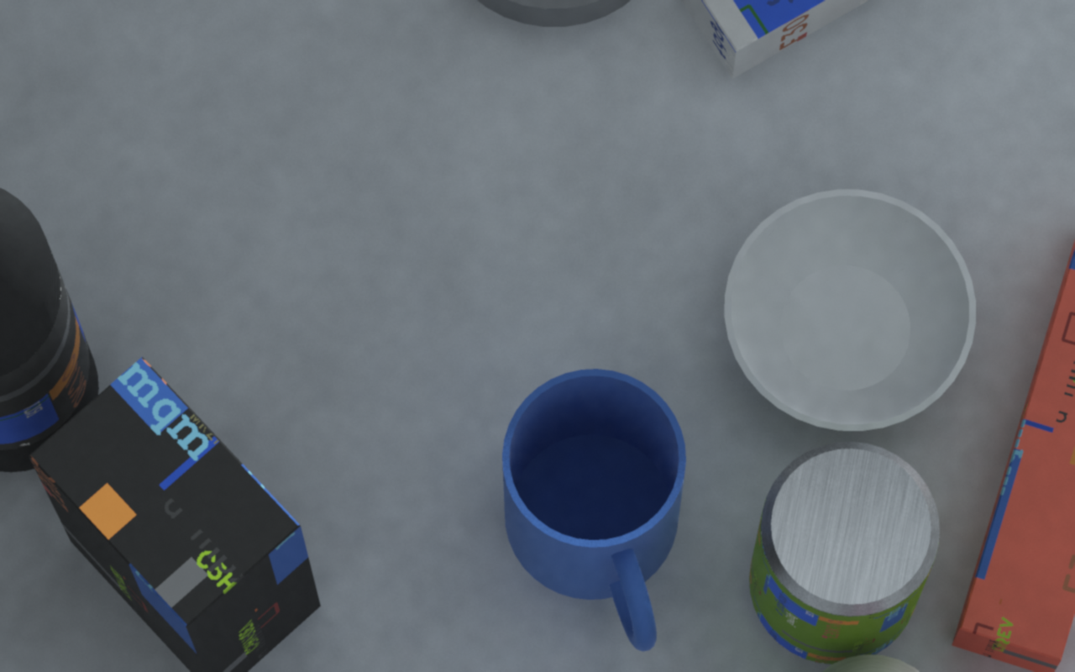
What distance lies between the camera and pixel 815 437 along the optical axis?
6.004ft

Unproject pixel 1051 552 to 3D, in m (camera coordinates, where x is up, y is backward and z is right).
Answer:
(-0.093, -1.778, 0.221)

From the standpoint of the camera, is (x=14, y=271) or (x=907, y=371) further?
(x=907, y=371)

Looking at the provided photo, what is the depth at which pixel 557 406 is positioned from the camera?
5.796ft

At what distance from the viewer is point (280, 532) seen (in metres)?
1.659

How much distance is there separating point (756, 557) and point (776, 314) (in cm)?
13.7

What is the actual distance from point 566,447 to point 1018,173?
9.48 inches

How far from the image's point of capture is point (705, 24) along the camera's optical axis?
1.867 metres

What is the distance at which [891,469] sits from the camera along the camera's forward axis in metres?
1.713

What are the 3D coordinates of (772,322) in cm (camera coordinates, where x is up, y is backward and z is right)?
(0.6, -183.7, 10.4)

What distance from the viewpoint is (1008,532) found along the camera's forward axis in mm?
1780

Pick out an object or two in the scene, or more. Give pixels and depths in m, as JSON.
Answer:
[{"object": "mug", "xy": [595, 488], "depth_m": 1.820}, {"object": "can", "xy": [842, 551], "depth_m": 1.703}]

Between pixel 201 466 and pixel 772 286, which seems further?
pixel 772 286

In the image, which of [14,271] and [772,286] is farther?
[772,286]

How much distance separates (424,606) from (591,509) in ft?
0.279

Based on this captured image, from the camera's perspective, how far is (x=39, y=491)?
71.81 inches

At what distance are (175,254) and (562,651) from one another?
25.0 cm

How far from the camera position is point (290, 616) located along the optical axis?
1778 mm
